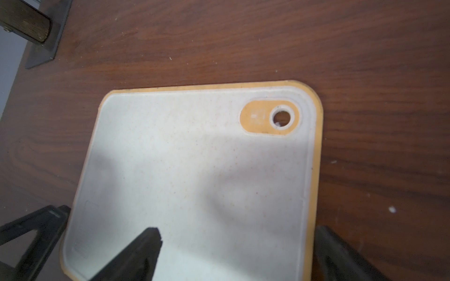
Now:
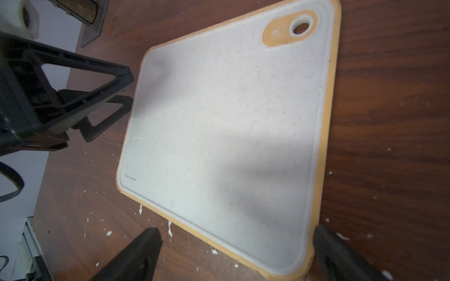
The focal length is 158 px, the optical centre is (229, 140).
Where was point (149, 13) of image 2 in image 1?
[124, 48]
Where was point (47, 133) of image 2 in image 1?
out of view
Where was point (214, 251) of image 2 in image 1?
out of view
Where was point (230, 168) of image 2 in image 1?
out of view
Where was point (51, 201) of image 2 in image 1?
out of view
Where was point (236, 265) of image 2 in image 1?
out of view
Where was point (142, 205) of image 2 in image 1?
out of view
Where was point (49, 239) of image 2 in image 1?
out of view
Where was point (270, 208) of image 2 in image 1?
out of view
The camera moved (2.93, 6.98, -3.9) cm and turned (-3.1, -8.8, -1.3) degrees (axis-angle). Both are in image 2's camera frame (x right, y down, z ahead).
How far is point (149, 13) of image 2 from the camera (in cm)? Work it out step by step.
In image 1: (124, 48)
Lens distortion: small, but non-square pixels can throw off triangulation
Depth ≈ 27.4 cm
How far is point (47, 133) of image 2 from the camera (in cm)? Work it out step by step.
In image 1: out of view, so can't triangulate
Depth ≈ 13.3 cm
